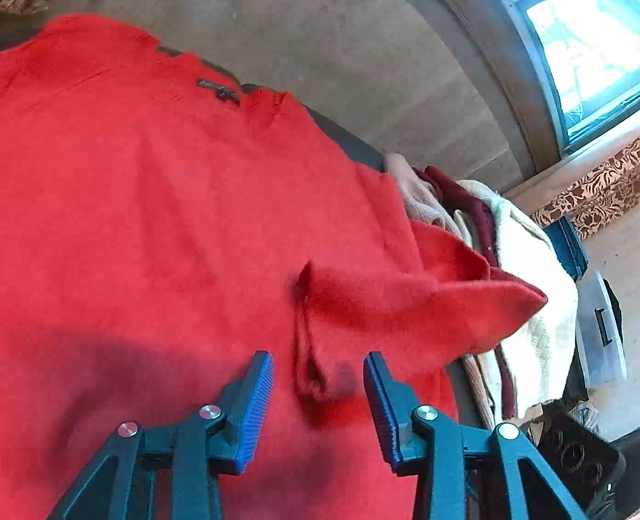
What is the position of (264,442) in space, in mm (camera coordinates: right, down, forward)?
(-22, 72, 94)

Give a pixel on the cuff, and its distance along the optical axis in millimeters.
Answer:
(314, 366), 125 millimeters

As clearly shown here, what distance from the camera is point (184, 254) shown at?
115mm

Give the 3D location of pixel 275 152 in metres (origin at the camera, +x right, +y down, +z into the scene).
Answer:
(-0.035, -0.085, 0.213)

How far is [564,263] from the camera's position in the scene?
0.69 metres

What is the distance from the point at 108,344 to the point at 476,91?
0.79m

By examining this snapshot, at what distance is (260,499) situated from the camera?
79mm

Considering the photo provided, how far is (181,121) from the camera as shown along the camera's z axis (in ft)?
0.51

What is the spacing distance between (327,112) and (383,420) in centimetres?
63.6

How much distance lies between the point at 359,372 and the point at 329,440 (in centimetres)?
3.7

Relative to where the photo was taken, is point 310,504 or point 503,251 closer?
point 310,504

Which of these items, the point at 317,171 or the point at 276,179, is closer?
the point at 276,179

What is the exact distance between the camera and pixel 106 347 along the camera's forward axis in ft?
0.25

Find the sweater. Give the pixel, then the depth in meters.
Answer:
[116,237], 0.098 meters

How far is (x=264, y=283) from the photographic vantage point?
0.14 metres

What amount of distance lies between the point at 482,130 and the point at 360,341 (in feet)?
2.56

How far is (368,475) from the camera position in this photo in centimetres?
11.3

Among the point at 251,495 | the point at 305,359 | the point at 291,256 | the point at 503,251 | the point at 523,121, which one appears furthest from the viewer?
the point at 523,121

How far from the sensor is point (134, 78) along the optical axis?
147mm
